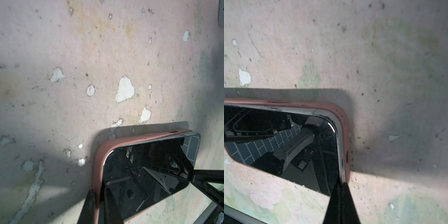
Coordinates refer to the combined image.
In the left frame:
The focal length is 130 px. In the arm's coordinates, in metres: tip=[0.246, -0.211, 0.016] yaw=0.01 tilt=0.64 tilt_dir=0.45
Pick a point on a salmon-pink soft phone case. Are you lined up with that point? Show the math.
Salmon-pink soft phone case: at (100, 152)
Going straight down, the gripper lands at: (92, 188)
Offset right in the image ≈ 0.005 m
Offset up in the image ≈ 0.029 m
Image right, in the arm's axes = (cos(yaw), sin(yaw)) = (cos(0.01), sin(0.01)) = (1.000, 0.010)
Image up, in the arm's axes = (-sin(yaw), cos(yaw)) = (-0.010, 1.000)
Move = offset right × image right + offset up × image up = 0.005 × (1.000, 0.010) + 0.029 × (-0.010, 1.000) = (0.005, 0.029) m
New position = tip + move = (0.246, -0.211) + (0.005, 0.029) = (0.251, -0.182) m
Distance to move = √(0.005² + 0.029²) = 0.029 m
Lined up (within 0.02 m)? 0.029 ≥ 0.02, so no
